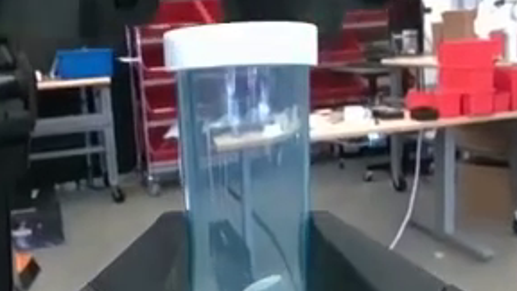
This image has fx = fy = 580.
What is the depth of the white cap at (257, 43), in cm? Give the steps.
True size: about 2.5 cm
Opposite edges: (166, 47), (316, 42)
Apparent size = sqrt((316 - 166)^2 + (47 - 42)^2) = 150 px
Distance from the camera = focal length * true size / apparent size = 580 * 2.5 / 150 = 9.7 cm
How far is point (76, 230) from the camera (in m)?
3.801
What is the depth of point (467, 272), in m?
2.892
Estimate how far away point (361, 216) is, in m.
3.679
